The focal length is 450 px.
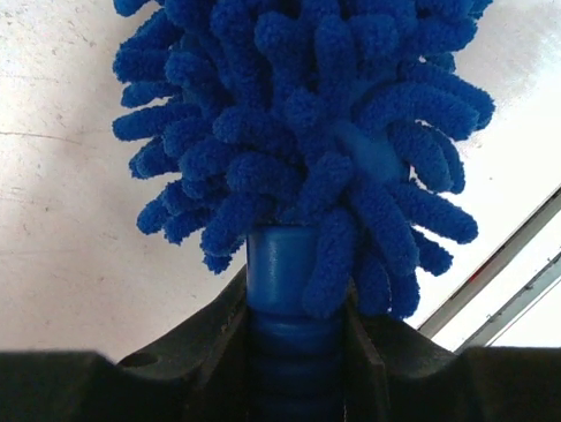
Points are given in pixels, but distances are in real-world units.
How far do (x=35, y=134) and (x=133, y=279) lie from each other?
0.07 metres

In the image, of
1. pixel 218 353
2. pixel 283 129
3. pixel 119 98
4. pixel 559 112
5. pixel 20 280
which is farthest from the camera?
pixel 20 280

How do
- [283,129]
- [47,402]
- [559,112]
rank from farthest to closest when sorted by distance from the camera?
1. [559,112]
2. [283,129]
3. [47,402]

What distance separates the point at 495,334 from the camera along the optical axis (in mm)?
173

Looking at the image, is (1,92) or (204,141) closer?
(204,141)

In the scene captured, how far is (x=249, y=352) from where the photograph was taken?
0.351ft

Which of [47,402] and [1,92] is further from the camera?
[1,92]

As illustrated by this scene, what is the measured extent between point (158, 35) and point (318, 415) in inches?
3.84

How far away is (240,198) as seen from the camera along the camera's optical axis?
0.335 feet

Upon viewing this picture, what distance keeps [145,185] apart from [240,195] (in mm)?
95

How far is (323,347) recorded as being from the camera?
10.3cm

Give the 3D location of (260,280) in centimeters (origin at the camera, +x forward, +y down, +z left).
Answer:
(10.6, 1.6, 0.5)

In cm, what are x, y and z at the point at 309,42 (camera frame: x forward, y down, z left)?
(9.5, -3.5, -0.6)

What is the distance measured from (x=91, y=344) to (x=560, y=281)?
20.1 centimetres

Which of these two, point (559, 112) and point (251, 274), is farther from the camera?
point (559, 112)

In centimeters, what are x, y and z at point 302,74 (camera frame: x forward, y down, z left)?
(9.7, -2.9, -0.5)

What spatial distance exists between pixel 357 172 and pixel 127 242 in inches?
4.98

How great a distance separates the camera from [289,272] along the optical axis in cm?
10.2

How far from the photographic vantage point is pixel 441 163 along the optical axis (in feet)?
0.35

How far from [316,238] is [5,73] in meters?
0.16

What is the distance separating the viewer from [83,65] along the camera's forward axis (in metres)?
0.18

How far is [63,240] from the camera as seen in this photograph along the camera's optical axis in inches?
7.88

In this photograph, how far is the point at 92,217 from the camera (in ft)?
0.64
